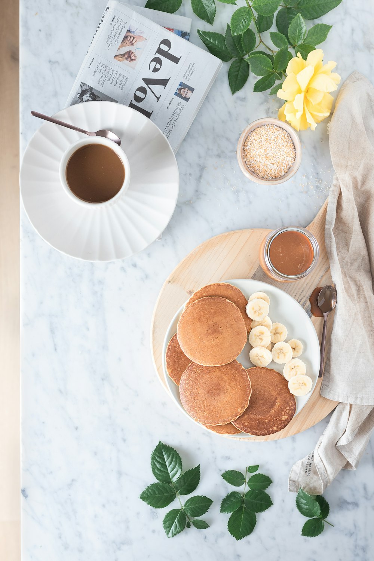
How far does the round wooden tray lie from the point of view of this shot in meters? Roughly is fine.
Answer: 0.83
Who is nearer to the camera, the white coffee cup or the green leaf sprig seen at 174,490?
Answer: white coffee cup
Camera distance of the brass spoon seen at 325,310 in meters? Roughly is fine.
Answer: 0.82
